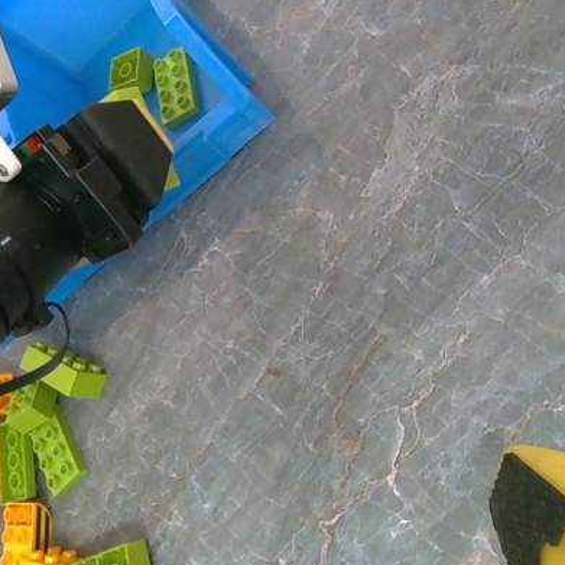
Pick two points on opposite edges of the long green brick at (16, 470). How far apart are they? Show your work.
Actual size ≈ 5.3 cm
Edges: (15, 430), (18, 500)
Size in the image = √((18 − 15)² + (500 − 430)²) = 70 px
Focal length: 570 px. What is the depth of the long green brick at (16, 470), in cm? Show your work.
Distance = focal length × actual size ÷ size in the image = 570 × 5.3 ÷ 70 = 43.2 cm
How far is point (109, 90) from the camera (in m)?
0.513
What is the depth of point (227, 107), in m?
0.356
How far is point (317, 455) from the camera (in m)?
0.328
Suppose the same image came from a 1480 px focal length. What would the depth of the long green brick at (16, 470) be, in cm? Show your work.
Distance = focal length × actual size ÷ size in the image = 1480 × 5.3 ÷ 70 = 112.1 cm
